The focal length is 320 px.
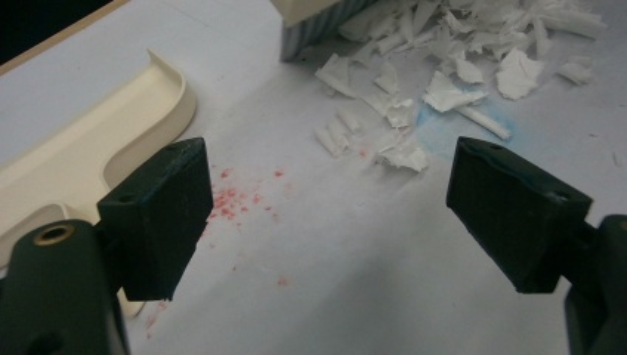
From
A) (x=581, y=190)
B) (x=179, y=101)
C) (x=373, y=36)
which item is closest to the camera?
(x=581, y=190)

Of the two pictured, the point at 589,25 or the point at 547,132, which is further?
the point at 589,25

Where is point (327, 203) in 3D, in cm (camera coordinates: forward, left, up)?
(15.5, -0.7, -1.2)

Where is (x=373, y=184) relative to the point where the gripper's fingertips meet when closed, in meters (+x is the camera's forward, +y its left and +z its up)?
(0.048, -0.024, -0.008)

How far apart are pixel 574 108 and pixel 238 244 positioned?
174 millimetres

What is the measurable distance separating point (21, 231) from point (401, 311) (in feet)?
0.64

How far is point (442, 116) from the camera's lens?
0.17 m

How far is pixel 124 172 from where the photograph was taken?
18.8 centimetres

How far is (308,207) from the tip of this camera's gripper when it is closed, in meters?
0.05

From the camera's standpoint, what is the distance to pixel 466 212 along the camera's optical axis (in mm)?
96

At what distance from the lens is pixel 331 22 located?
22.0 cm

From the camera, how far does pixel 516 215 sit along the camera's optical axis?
7.6 cm

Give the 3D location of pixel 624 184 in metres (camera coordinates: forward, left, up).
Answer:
(0.129, -0.126, -0.003)

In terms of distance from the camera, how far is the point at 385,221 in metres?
0.14

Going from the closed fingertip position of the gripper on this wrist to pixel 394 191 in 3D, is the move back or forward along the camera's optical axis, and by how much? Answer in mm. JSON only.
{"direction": "forward", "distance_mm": 43}

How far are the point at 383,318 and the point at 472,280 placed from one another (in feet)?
0.12

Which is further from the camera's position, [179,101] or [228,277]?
[179,101]

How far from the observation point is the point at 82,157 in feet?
0.71

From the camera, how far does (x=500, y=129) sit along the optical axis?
0.15 meters

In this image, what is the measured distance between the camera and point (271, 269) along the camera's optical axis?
0.469ft

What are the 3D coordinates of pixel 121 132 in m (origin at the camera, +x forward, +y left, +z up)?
(0.223, 0.134, 0.032)

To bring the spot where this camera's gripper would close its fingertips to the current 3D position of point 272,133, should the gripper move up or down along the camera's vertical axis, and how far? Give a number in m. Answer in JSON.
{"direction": "up", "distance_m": 0.021}

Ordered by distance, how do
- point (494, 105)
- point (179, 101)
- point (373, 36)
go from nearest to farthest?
point (494, 105), point (179, 101), point (373, 36)

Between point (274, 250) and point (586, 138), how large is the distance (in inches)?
5.91

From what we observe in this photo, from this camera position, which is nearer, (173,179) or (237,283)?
(173,179)

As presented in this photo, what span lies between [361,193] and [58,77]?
0.31 metres

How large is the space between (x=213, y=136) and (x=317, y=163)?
7.3cm
